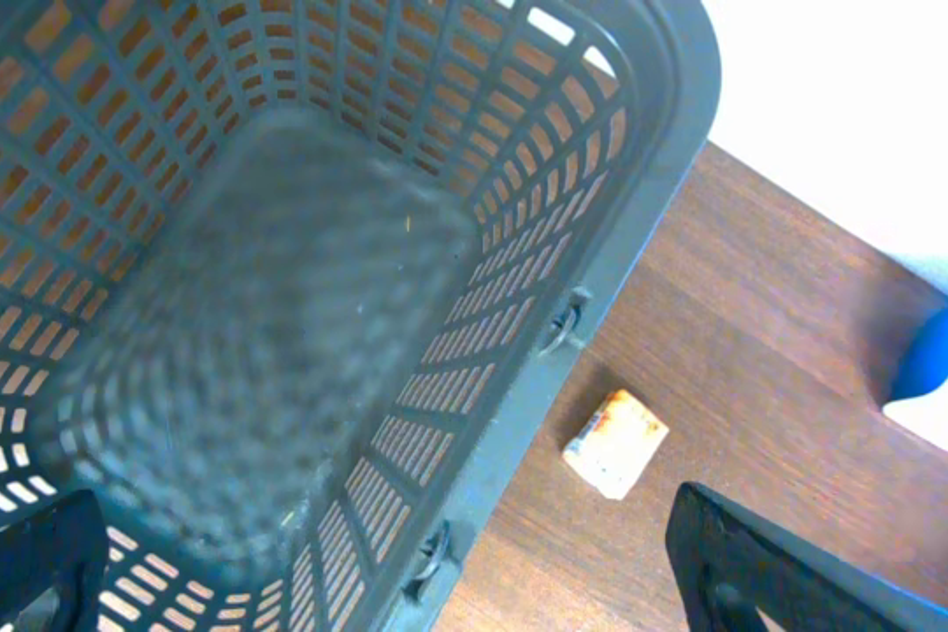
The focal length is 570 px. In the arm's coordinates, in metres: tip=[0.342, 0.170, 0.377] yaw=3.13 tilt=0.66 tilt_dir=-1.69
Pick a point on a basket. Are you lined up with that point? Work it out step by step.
Basket: at (239, 234)
Where the gripper would land if lowered straight down: (352, 451)
Offset right in the image ≈ -0.099 m
Offset up in the image ≈ 0.178 m
Image right, in the arm's axes = (cos(yaw), sin(yaw)) = (cos(3.13), sin(3.13)) = (-1.000, 0.012)
Image up, in the arm's axes = (-sin(yaw), cos(yaw)) = (-0.012, -1.000)
Move = offset right × image right + offset up × image up = -0.099 × (-1.000, 0.012) + 0.178 × (-0.012, -1.000) = (0.097, -0.179) m
Goal = tip + move = (0.342, 0.170) + (0.097, -0.179) = (0.439, -0.009) m
Distance to move = √(0.097² + (-0.179)²) = 0.204 m
Lined up (within 0.02 m)? 0.204 ≥ 0.02, so no
